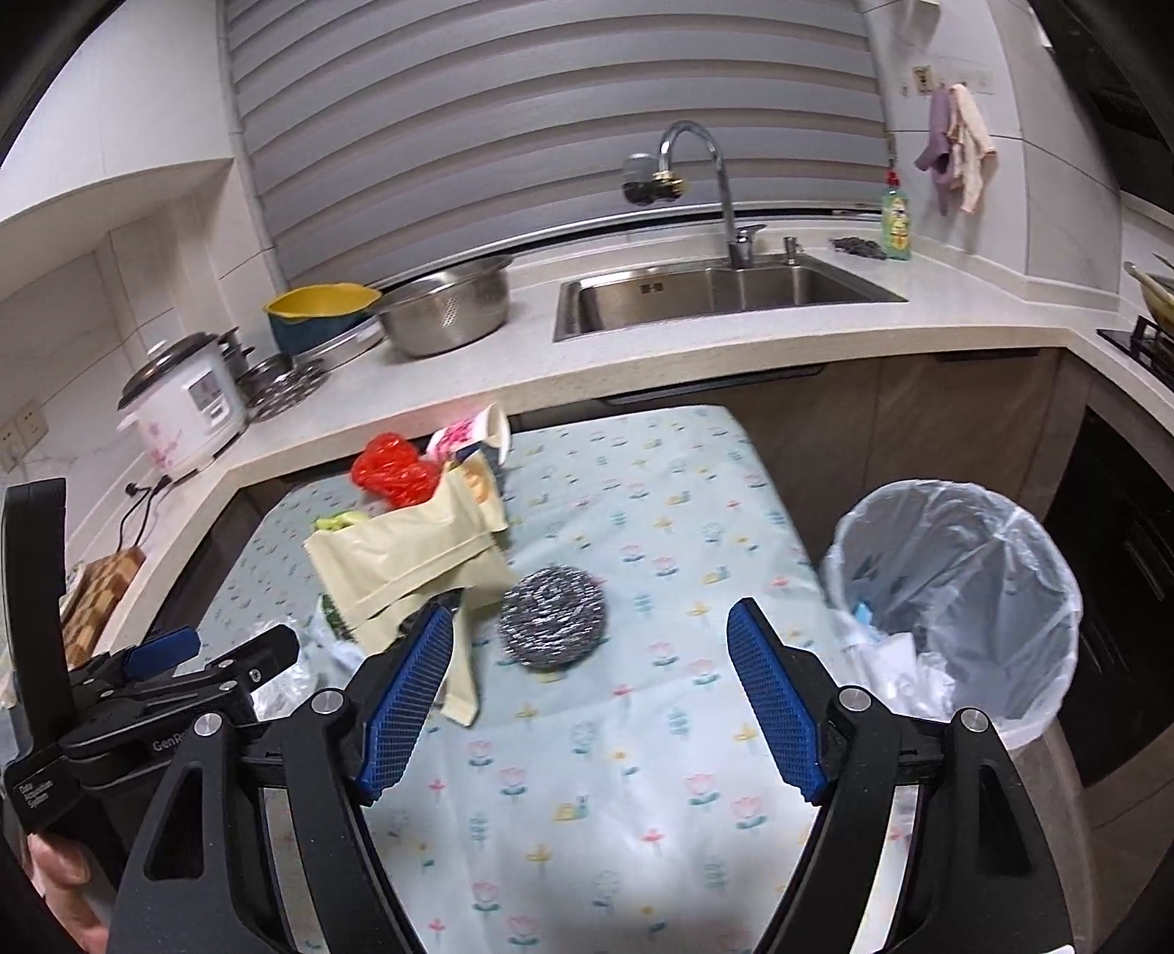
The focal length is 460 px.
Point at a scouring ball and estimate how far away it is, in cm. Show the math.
Location: (552, 617)
Opposite edges: (499, 618), (607, 618)
Size in pixels = 607 − 499 = 108 px
Real size ≈ 7.2 cm
Depth = focal length × real size ÷ size in pixels = 460 × 7.2 ÷ 108 = 30.7 cm
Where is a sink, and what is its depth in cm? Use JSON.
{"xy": [727, 290], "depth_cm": 89.6}
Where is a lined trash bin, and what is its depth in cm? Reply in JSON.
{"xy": [954, 588], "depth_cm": 36.4}
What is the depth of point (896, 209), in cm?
71.3
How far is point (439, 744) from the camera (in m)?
0.258
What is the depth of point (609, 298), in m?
0.924
